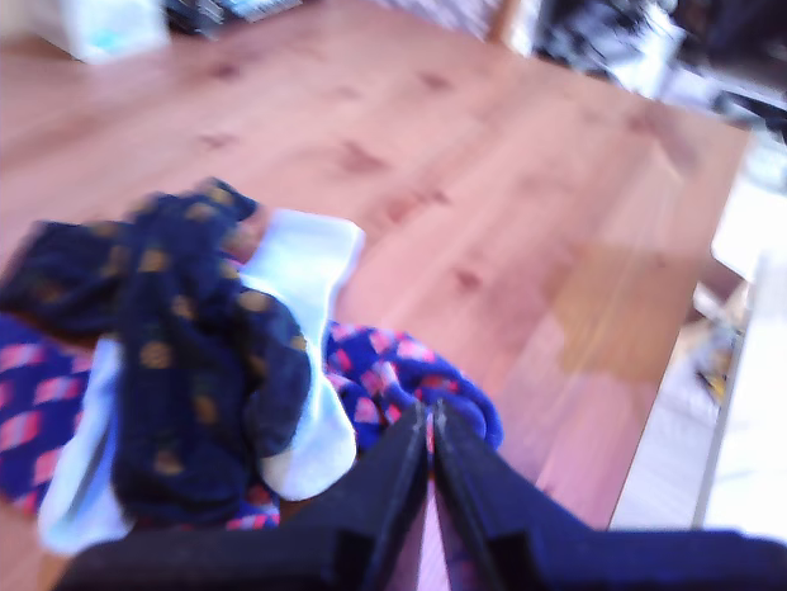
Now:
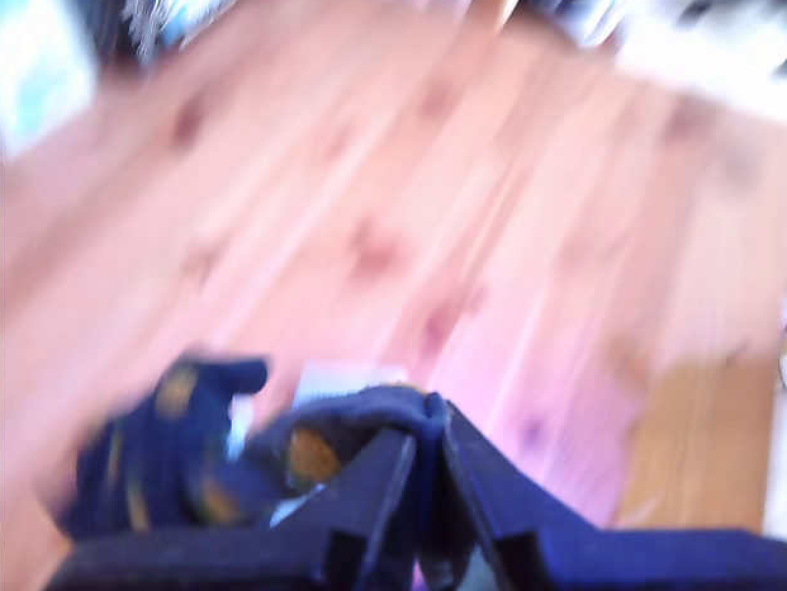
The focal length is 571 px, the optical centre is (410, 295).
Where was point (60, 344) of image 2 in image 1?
[148, 98]
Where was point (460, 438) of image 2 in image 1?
on the gripper
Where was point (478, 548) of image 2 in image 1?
on the gripper
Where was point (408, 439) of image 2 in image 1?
on the gripper
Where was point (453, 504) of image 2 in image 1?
on the gripper
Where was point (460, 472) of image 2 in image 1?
on the gripper
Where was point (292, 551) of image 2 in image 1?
on the gripper
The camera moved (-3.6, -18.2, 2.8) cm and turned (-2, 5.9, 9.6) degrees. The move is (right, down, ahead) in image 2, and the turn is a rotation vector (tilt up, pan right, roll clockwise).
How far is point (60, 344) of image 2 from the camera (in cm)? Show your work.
Match in image 1: (148, 98)
Lens distortion: small
Without the rotation = (148, 98) rotated by (2, -5.9, -9.6) degrees = (36, 118)
Disparity in y = 118 - 344 = -226 px
Pixels from centre = 118 - 295 = -177 px
Depth = (focal length * move down - pixels from centre * move ahead) / disparity = (571 * (-18.2) - (-177) * 2.8) / (-226) = (-10392.2 - (-495.6)) / (-226) = -9896.6 / (-226) = 43.8 cm
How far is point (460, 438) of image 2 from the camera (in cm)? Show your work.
Match in image 1: it moves with the camera, so can't triangulate
Estimated depth ≈ 11.0 cm
